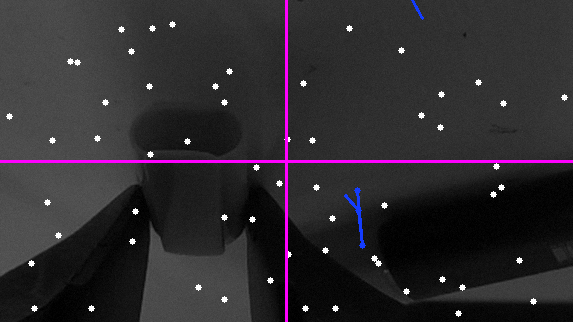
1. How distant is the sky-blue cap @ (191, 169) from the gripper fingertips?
Roughly 3.3 centimetres.
